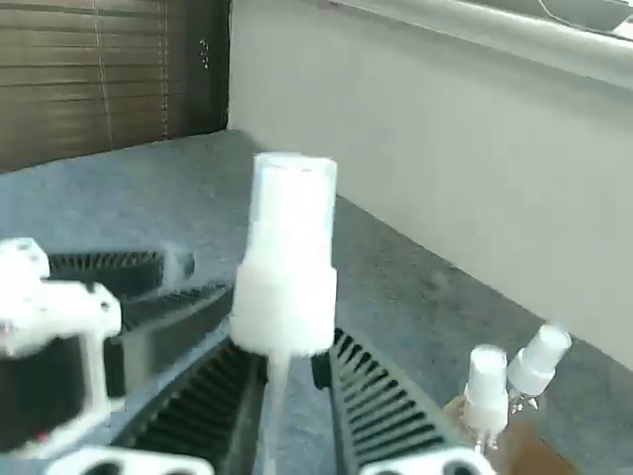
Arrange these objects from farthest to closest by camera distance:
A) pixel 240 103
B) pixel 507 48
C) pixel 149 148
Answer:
pixel 240 103 → pixel 149 148 → pixel 507 48

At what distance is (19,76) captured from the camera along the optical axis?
1.824ft

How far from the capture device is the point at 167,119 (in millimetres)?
718

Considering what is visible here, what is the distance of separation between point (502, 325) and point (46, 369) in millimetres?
426

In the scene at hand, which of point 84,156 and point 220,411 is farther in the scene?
point 84,156

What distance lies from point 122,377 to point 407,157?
1.502 ft

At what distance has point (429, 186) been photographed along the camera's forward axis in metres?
0.537

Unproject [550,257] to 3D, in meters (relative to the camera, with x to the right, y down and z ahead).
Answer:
(0.234, 0.021, 0.467)

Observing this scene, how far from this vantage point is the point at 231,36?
0.710 metres

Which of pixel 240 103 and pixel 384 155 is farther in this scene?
pixel 240 103

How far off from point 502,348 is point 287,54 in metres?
0.477

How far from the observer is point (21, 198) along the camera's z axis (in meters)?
0.508

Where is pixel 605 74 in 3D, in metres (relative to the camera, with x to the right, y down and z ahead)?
(0.234, -0.137, 0.374)

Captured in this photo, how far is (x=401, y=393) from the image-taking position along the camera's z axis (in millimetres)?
94

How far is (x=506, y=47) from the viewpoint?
42.2cm

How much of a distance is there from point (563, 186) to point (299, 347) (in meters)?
0.418

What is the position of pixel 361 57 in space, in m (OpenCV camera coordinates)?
(0.044, -0.222, 0.552)

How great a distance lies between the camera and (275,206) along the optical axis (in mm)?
98

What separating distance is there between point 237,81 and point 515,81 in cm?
45.0

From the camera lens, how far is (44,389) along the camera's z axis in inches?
5.05

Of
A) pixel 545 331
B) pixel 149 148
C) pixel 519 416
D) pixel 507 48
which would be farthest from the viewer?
pixel 149 148

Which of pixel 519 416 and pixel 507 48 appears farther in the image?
pixel 507 48

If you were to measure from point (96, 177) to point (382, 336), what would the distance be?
0.409 metres
